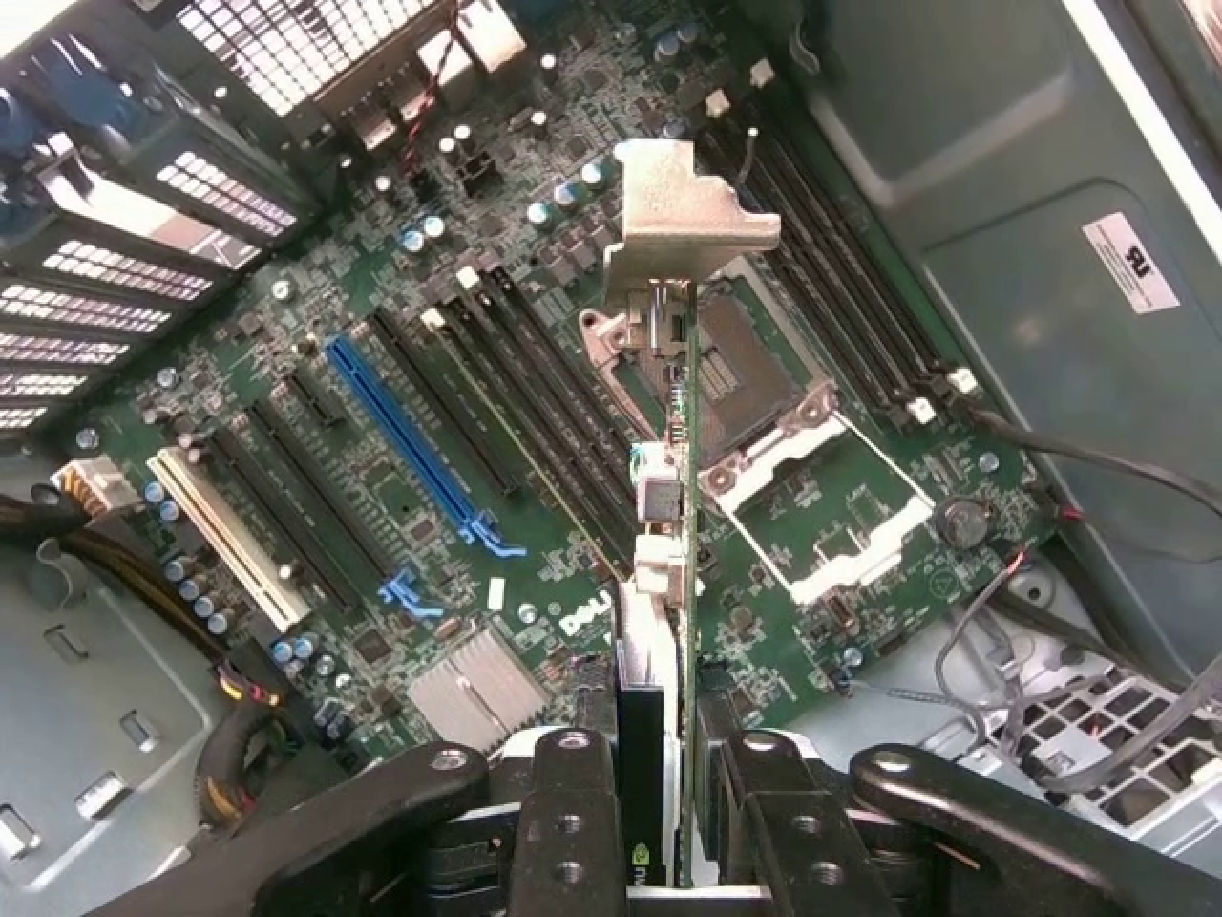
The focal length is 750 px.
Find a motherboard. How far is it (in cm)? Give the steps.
Position in the image: (384, 463)
Endpoints: (278, 662), (877, 226)
Size in the image = √((877 − 278)² + (662 − 226)²) = 741 px
Physical size ≈ 30.4 cm
Depth = focal length × physical size ÷ size in the image = 750 × 30.4 ÷ 741 = 30.8 cm
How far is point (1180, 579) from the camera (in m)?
0.281
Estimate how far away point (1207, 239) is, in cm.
16.7
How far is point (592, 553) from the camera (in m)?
0.314
